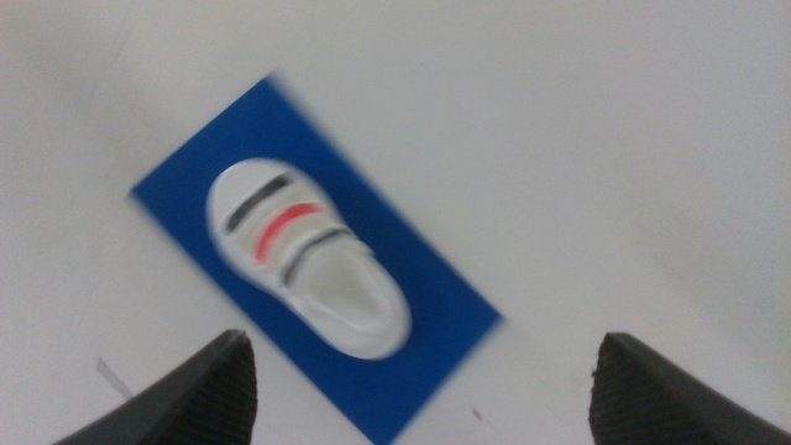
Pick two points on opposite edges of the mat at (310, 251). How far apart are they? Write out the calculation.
True size: about 18.7 cm
Edges: (196, 134), (440, 384)
Size in pixels = sqrt((440 - 196)^2 + (384 - 134)^2) = 349 px
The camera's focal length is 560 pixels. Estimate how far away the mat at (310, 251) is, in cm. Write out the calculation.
Distance from the camera = focal length * true size / size in pixels = 560 * 18.7 / 349 = 30.0 cm
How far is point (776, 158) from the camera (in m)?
0.347
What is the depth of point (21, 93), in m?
0.289
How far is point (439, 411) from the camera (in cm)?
29.6
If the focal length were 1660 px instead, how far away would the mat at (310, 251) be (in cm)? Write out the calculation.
Distance from the camera = focal length * true size / size in pixels = 1660 * 18.7 / 349 = 88.9 cm
